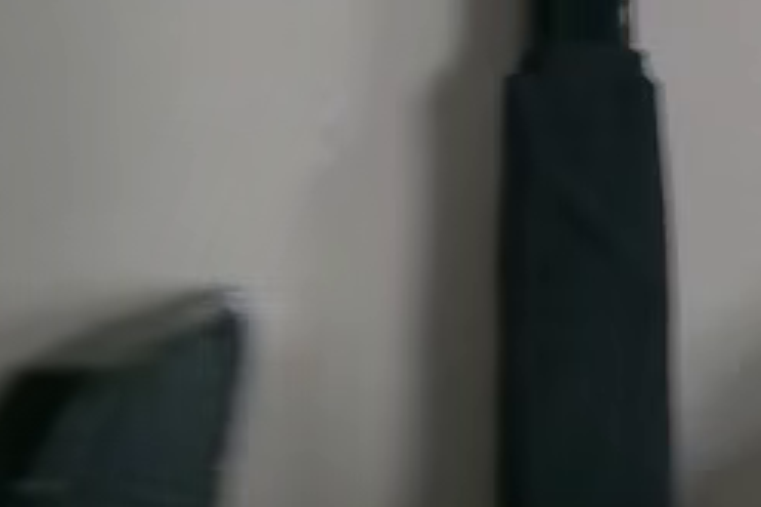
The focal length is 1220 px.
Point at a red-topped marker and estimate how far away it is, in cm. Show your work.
Pixel: (587, 400)
Opposite edges: (504, 224), (664, 224)
Span in the image = 664 - 504 = 160 px
True span ~ 1.3 cm
Distance from the camera = focal length * true span / span in the image = 1220 * 1.3 / 160 = 9.9 cm
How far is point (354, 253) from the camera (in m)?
0.104
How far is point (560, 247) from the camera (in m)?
0.098
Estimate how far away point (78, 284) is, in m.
0.100
